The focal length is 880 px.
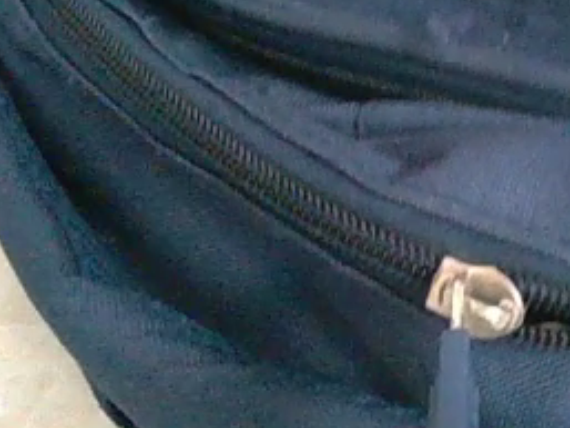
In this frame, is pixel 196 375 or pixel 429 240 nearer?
pixel 429 240

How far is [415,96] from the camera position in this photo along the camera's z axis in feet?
0.586

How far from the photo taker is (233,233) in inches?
6.79

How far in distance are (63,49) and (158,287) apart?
54 mm

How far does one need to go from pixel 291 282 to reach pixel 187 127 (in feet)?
0.116

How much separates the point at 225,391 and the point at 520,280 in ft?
0.203

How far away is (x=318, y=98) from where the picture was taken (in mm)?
185

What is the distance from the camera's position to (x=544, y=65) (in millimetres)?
171

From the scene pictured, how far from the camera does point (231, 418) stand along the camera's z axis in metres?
0.169

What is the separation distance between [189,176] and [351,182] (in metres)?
0.037

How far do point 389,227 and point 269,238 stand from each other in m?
0.028

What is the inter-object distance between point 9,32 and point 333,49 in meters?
0.074

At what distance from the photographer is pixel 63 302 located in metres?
0.187

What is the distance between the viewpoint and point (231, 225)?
0.172m

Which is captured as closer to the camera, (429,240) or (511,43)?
(429,240)

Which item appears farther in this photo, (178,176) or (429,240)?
(178,176)

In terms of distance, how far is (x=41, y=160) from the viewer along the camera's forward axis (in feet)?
0.672

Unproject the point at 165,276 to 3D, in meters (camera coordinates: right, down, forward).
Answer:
(-0.024, 0.013, 0.187)

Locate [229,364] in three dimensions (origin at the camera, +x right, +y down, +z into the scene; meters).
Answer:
(-0.010, 0.029, 0.173)

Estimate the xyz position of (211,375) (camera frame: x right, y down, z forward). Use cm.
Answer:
(-1.3, 3.1, 17.2)

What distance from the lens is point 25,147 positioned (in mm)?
205
